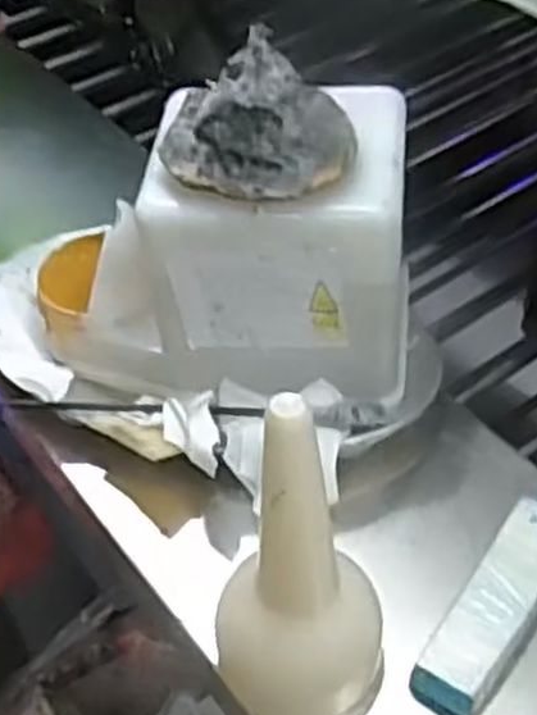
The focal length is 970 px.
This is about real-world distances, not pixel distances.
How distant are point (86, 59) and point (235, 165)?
0.689m

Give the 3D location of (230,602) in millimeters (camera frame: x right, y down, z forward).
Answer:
(-20, 130, 510)

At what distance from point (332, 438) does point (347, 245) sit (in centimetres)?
12.3

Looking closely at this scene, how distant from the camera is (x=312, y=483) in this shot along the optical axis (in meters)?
0.428

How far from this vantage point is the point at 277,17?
1.070m

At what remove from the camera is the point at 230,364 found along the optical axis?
61.8 centimetres

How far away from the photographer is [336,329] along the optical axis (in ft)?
1.913

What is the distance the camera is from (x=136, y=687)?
97.8 centimetres

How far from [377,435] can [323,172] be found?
0.178 m

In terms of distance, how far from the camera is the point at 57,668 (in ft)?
3.030

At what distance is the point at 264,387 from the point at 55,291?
162mm

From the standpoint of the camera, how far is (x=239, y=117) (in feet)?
1.747

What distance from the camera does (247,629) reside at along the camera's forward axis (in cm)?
48.9

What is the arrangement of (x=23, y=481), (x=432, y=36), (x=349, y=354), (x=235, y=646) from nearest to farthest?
(x=235, y=646) → (x=349, y=354) → (x=23, y=481) → (x=432, y=36)

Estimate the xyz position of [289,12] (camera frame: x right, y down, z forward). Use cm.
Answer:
(2.2, -37.4, 107.3)

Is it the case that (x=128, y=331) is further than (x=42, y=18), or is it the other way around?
(x=42, y=18)

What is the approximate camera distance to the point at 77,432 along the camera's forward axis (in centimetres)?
63.4

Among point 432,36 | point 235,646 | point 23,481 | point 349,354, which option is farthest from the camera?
point 432,36

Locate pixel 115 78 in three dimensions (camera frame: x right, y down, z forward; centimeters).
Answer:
(-16.7, -30.4, 107.9)

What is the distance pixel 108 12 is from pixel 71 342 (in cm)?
61.7

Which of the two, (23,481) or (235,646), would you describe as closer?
(235,646)

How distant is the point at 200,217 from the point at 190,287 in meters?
0.052

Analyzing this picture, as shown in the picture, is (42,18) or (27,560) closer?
(27,560)
